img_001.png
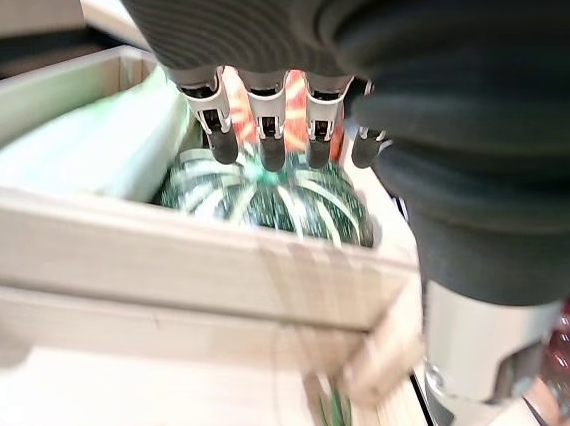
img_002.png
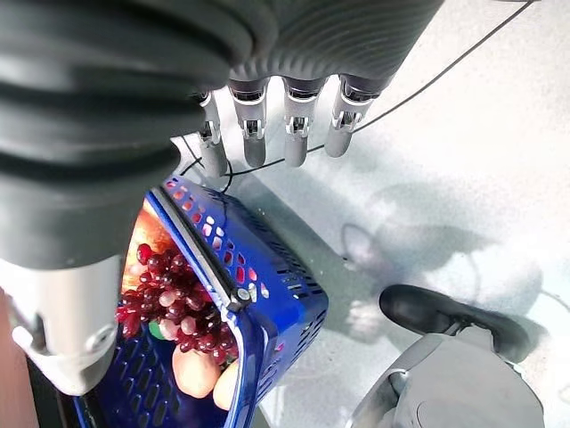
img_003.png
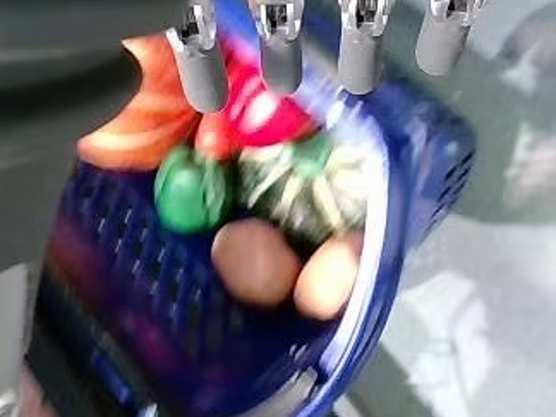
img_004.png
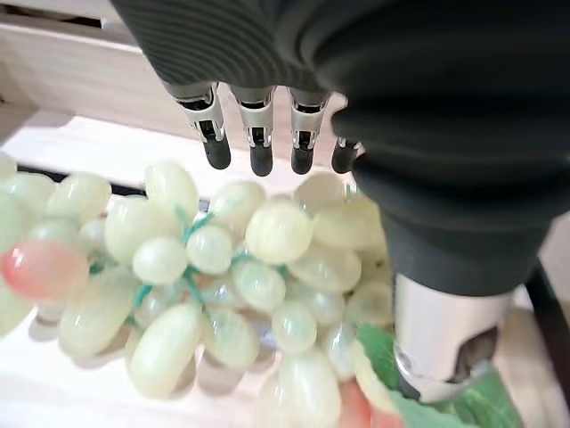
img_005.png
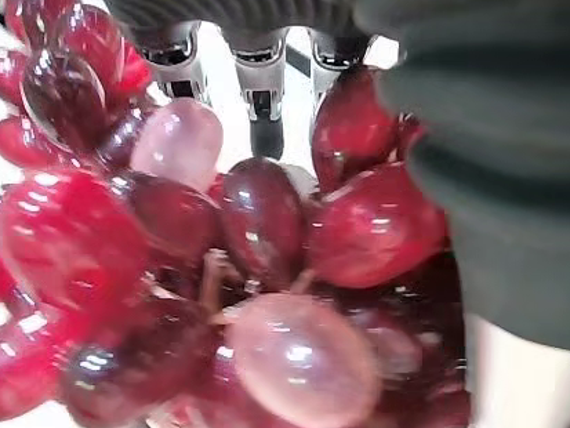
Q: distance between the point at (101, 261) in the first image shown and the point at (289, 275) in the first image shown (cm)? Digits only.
14.3
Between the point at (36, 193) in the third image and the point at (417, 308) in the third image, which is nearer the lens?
point at (36, 193) in the third image
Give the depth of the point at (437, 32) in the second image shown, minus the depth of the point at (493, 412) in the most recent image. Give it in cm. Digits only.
49.6
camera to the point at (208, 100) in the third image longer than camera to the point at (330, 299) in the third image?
nope
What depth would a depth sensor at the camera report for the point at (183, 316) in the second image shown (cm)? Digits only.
41.9
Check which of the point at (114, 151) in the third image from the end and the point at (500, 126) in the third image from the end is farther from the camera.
point at (500, 126) in the third image from the end
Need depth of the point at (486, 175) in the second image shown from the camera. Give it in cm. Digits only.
50.6
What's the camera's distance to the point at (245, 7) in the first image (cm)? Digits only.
6.5
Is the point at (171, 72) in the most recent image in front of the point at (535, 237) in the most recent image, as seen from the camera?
nope
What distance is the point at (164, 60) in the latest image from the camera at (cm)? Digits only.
12.2
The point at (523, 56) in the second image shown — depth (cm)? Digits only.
49.6
